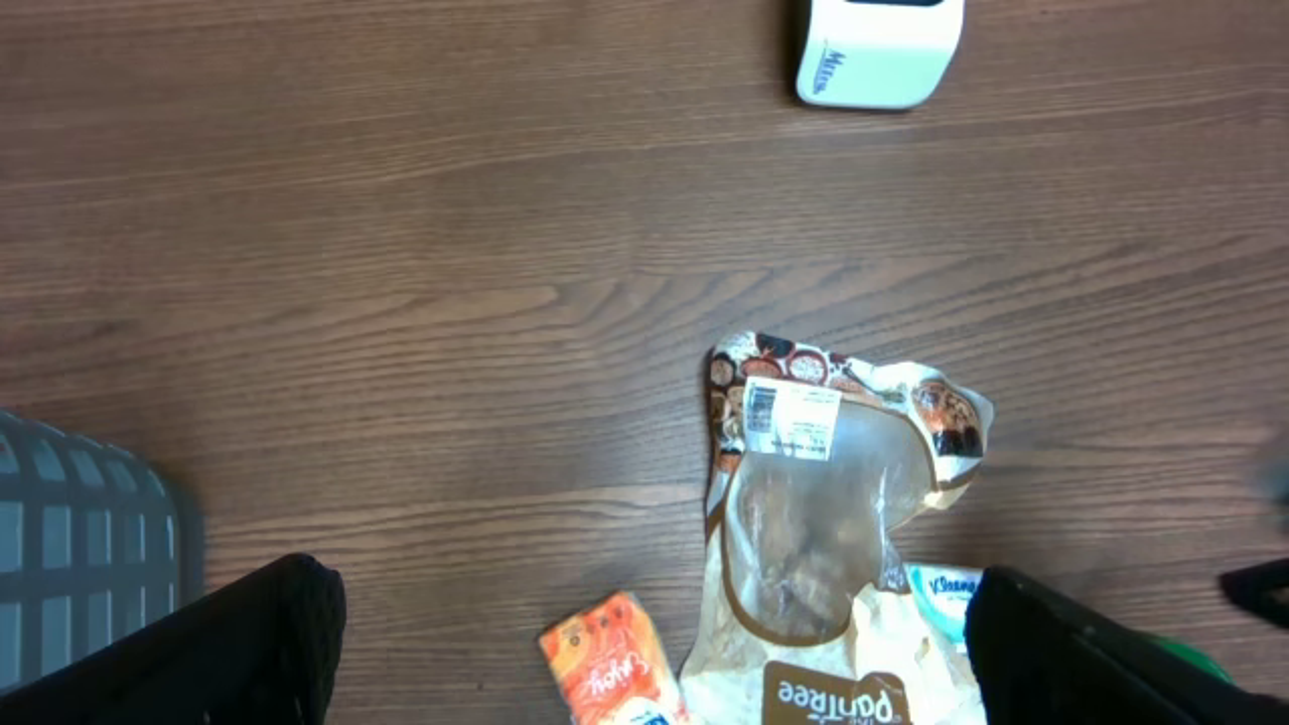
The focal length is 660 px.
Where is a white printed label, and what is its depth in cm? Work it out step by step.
Location: (790, 409)
Edges: (743, 411), (834, 427)
Apparent size = sqrt((834 - 743)^2 + (427 - 411)^2) = 92 px
True size: about 4.7 cm
Depth = focal length * true size / apparent size = 660 * 4.7 / 92 = 33.7 cm
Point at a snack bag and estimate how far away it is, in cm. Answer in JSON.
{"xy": [848, 436], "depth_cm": 31.1}
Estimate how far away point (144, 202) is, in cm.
40.3
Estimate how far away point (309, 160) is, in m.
0.413
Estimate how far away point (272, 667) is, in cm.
8.3
